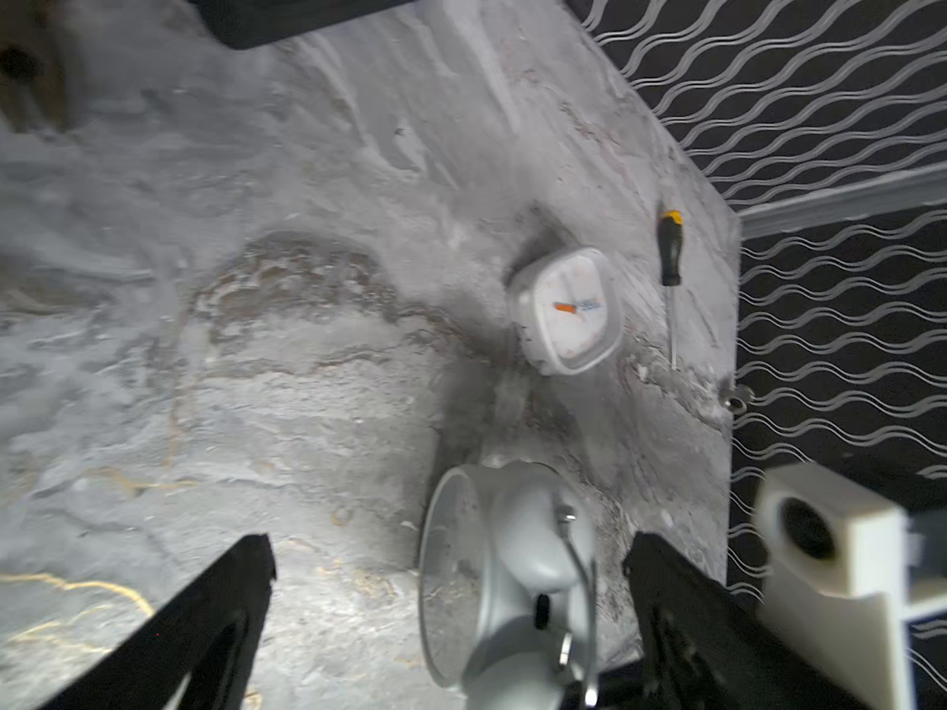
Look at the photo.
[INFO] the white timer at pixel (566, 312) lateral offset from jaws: 9.3 centimeters right.
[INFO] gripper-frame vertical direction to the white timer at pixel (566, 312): Down.
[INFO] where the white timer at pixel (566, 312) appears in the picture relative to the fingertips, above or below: Above.
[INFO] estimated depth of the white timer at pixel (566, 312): 32.8 centimeters.
